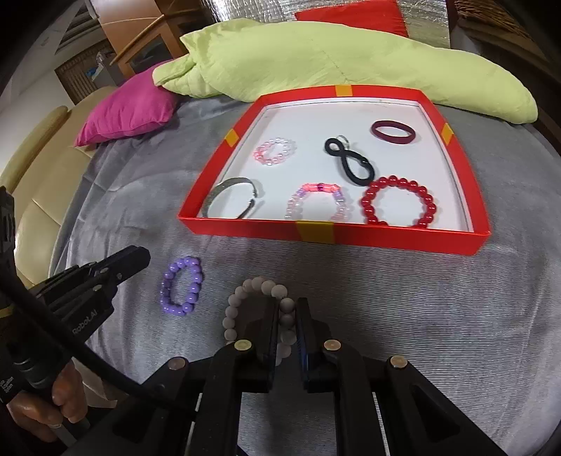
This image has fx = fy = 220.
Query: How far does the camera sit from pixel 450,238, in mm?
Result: About 113 mm
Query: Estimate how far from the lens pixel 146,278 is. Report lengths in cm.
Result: About 20.5 cm
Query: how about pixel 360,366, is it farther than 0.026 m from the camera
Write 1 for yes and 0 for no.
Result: 1
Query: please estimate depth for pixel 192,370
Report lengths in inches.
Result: About 2.6 in
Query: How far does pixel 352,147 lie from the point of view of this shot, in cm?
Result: About 20.7 cm
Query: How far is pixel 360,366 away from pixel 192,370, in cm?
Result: About 6.1 cm
